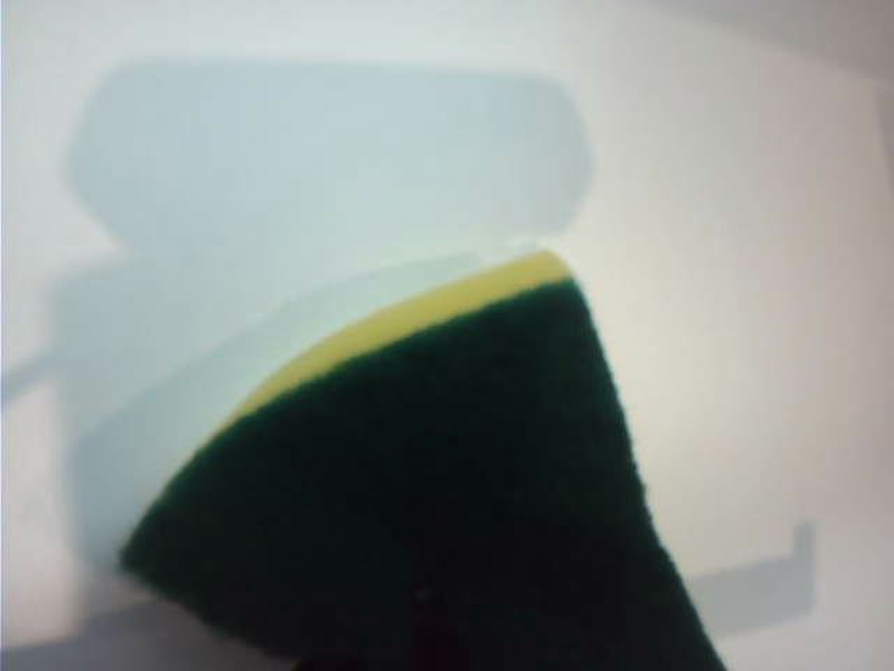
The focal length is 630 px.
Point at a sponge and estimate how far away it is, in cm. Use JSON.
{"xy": [421, 499], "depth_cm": 8.0}
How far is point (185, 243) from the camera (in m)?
0.093
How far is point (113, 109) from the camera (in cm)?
9.0
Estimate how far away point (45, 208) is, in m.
0.088
